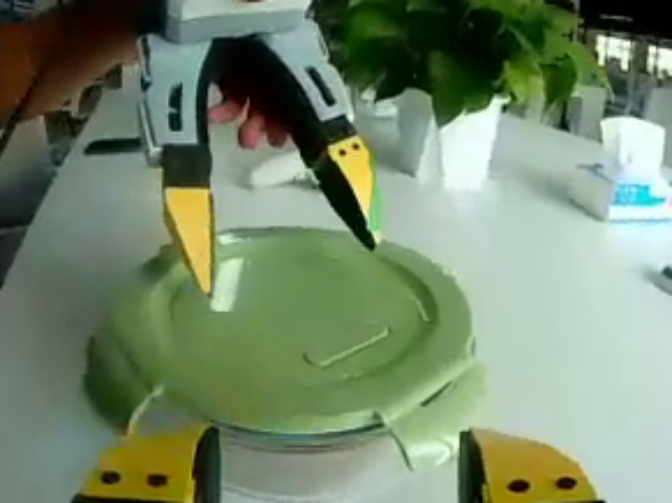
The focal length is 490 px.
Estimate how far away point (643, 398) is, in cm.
25.8
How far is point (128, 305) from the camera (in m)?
0.202
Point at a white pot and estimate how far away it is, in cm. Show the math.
Location: (446, 155)
Opposite edges: (399, 137), (494, 145)
Span in pixels = √((494 − 399)² + (145 − 137)²) = 95 px
Actual span ≈ 13.8 cm
Distance = focal length × actual span ÷ span in pixels = 490 × 13.8 ÷ 95 = 71.2 cm
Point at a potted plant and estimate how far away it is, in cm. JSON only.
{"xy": [451, 40], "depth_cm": 56.1}
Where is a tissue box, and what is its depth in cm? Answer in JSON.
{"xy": [610, 199], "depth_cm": 56.0}
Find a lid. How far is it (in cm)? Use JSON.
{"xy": [324, 338], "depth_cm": 20.6}
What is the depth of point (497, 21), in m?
0.535
